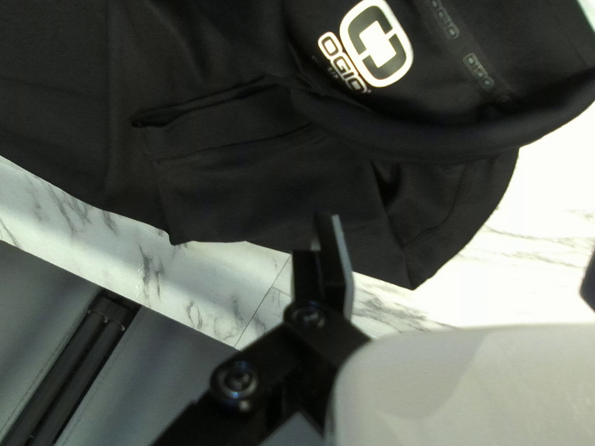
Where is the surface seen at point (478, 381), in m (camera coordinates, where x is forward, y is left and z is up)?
(0.069, -0.028, -0.024)

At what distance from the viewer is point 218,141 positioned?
0.314 m

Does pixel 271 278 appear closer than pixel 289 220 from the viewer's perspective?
No

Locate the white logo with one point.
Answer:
(377, 43)

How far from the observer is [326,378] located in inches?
3.57

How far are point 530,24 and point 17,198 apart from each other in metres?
0.465

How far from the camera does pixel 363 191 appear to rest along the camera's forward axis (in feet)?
0.962

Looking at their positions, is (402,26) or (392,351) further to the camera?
(402,26)

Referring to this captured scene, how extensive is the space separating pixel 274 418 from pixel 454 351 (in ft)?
0.148

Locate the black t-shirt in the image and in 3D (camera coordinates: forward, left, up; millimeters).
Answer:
(241,186), at (334, 42, 27)

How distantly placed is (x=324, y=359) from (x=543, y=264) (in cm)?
27.8

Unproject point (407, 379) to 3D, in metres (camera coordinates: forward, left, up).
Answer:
(0.070, -0.017, -0.024)

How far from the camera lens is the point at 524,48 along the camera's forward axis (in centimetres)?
21.9

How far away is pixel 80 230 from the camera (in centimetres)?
45.8

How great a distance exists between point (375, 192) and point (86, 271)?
1.265 feet

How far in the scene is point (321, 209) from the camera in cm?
31.8

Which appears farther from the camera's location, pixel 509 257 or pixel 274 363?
pixel 509 257

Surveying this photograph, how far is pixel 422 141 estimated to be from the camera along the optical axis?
0.250 meters

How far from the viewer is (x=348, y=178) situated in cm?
29.6
